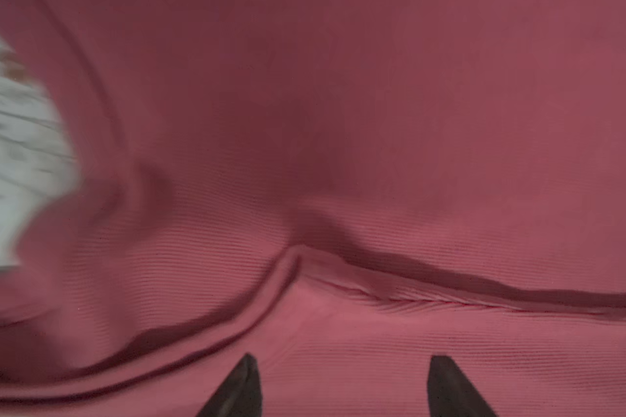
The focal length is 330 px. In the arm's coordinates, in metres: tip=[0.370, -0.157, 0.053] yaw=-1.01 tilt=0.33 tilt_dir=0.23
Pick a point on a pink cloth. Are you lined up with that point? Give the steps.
Pink cloth: at (472, 128)
Going straight down, the gripper lands at: (333, 287)
Gap right in the image: about 0.062 m
Gap up in the image: about 0.066 m
Image right, in the arm's axes = (cos(yaw), sin(yaw)) = (cos(-1.01), sin(-1.01)) = (0.532, -0.847)
Image up, in the arm's axes = (-sin(yaw), cos(yaw)) = (0.847, 0.532)
Move = gap right * image right + gap up * image up = 0.062 * (0.532, -0.847) + 0.066 * (0.847, 0.532) = (0.089, -0.017) m
Goal = tip + move = (0.370, -0.157) + (0.089, -0.017) = (0.459, -0.174) m
Length of the move = sqrt(0.089^2 + (-0.017)^2) = 0.091 m
Lined up (within 0.02 m)? 0.091 >= 0.02, so no
